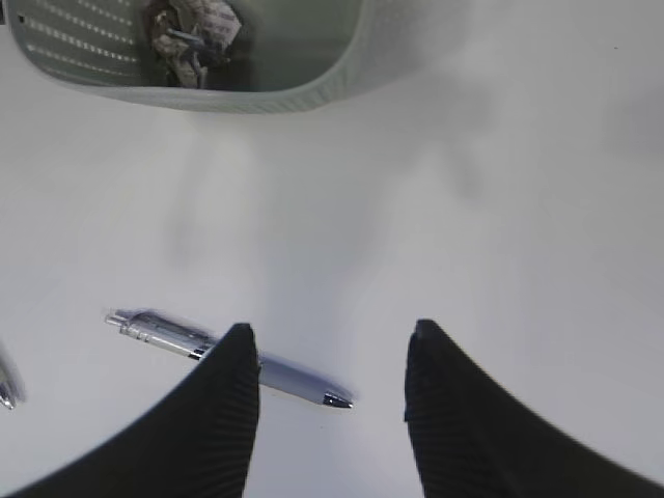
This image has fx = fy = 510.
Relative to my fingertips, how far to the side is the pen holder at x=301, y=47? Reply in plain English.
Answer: 0.5 in left, more or less.
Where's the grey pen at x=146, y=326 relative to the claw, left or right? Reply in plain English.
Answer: Left, no doubt.
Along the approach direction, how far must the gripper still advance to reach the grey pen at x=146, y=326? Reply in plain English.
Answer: Close to 5.8 in.
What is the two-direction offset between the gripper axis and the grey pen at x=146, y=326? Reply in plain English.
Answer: It's 4.0 in left and 3.9 in down in the gripper's frame.
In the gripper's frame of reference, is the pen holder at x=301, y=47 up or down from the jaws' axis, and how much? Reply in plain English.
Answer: Jog 1.9 in up.
